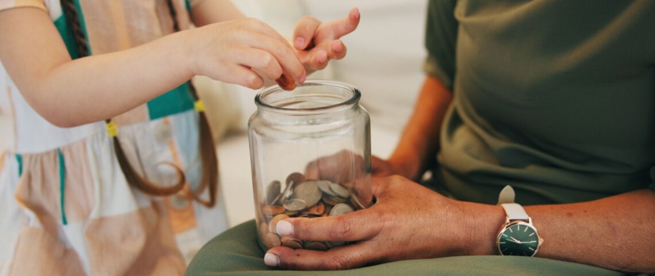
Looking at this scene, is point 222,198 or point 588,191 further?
point 222,198

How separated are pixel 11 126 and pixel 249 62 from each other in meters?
0.53

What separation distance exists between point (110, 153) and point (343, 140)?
0.39 m

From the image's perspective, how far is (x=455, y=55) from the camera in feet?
3.86

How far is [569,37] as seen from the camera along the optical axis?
2.62 ft

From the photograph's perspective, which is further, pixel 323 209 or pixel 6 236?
pixel 6 236

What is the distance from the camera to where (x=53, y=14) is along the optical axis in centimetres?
81

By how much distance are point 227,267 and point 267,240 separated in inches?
2.5

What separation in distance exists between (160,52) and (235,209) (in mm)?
549

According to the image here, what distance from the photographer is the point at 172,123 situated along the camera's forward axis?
3.18ft

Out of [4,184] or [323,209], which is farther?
[4,184]

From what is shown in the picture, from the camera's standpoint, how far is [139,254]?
93cm

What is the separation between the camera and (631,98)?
773mm

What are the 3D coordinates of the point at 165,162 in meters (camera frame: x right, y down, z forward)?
(-0.27, 0.04, 0.97)

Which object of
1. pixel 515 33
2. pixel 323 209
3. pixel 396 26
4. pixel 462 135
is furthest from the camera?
pixel 396 26

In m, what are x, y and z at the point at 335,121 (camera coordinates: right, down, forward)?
(0.01, -0.02, 0.72)

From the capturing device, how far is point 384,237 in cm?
72

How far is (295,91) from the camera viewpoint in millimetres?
787

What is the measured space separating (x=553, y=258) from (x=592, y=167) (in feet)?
0.50

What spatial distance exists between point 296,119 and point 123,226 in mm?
389

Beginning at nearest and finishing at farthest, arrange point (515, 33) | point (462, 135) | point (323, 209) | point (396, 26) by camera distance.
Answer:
point (323, 209), point (515, 33), point (462, 135), point (396, 26)

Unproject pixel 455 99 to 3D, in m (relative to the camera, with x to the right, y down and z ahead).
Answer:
(0.24, -0.07, 1.09)

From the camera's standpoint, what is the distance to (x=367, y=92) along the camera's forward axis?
5.03ft
